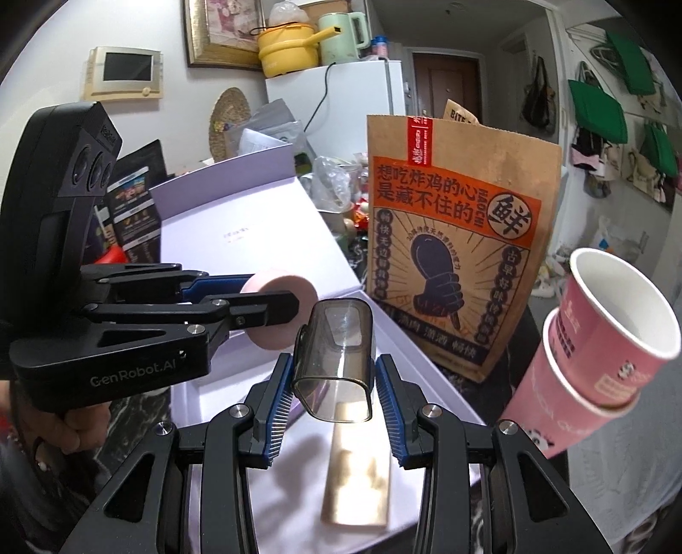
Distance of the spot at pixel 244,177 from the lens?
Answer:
13.4 in
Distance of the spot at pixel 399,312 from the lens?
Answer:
10.3 in
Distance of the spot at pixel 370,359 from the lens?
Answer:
3.8 in
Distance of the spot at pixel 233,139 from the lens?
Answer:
20.2 in
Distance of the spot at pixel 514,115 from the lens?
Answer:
64.0 in
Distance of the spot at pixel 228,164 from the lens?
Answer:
12.5 in
